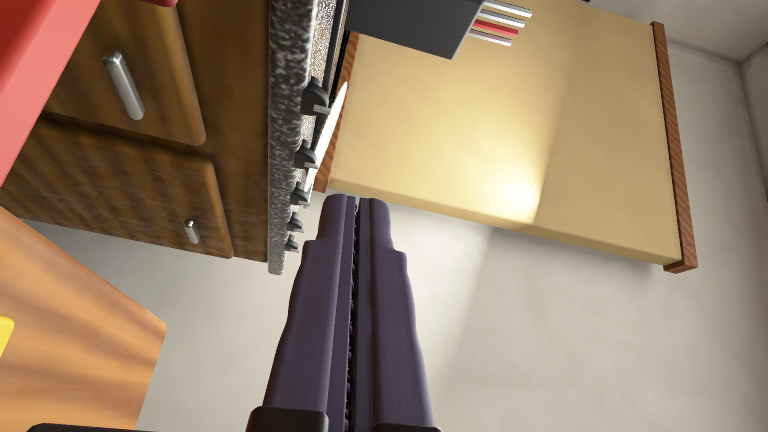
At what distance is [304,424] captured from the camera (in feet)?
0.230

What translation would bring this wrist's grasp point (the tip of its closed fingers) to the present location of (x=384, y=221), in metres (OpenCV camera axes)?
(0.011, 0.001, -0.020)

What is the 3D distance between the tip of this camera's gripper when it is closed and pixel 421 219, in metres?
1.494

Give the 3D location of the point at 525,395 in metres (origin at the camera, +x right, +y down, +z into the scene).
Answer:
(0.472, 0.599, 1.510)

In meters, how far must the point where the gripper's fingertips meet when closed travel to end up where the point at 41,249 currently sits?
0.221

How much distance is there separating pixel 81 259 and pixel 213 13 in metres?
1.237

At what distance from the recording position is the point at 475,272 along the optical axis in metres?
1.629

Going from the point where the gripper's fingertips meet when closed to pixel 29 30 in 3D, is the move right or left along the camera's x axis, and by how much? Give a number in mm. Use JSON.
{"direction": "left", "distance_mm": 81}

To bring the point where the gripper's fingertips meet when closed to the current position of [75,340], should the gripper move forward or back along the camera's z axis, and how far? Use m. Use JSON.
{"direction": "forward", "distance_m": 0.174}

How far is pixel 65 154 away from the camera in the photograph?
2.166ft

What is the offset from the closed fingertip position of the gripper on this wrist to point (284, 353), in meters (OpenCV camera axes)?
(-0.008, 0.026, -0.081)

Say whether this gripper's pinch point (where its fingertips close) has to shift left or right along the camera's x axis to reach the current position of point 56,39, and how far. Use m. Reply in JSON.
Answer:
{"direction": "left", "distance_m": 0.081}

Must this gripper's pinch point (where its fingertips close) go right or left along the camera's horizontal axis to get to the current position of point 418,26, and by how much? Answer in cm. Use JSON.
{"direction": "right", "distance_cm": 8.6}

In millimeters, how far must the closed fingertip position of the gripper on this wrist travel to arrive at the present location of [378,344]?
80

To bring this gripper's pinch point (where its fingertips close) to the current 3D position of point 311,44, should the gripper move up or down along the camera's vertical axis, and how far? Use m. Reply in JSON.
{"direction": "up", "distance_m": 0.152}

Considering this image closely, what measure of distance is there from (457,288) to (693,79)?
69.91 inches

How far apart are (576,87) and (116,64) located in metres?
1.794

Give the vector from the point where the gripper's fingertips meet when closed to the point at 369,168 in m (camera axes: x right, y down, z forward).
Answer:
(-0.036, -0.155, 1.306)

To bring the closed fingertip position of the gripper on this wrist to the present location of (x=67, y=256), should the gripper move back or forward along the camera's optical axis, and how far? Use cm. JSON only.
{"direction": "forward", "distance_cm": 14.3}

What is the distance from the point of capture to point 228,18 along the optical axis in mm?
407
